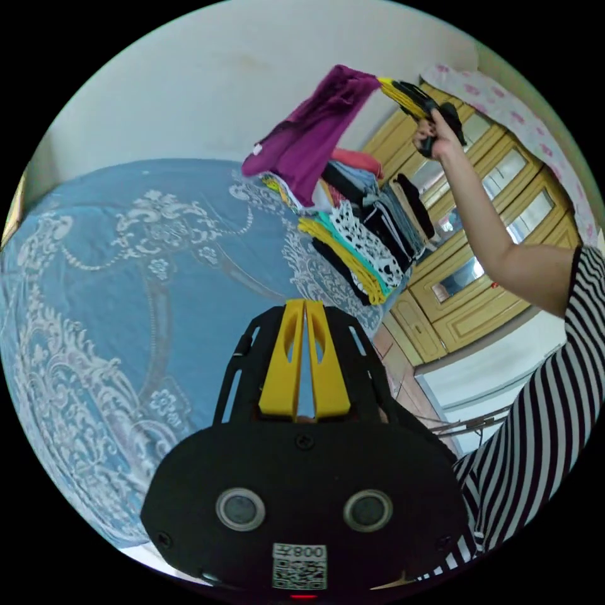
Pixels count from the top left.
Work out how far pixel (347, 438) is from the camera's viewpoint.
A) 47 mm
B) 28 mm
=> A)
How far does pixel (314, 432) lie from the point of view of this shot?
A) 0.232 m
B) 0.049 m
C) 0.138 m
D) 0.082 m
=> B)
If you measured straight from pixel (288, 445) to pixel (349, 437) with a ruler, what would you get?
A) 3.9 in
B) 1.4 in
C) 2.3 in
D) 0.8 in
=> D)
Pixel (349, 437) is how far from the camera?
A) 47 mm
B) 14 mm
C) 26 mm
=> A)
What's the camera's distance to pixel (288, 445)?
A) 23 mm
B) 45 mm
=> B)
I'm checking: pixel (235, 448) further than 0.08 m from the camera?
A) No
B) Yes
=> A)
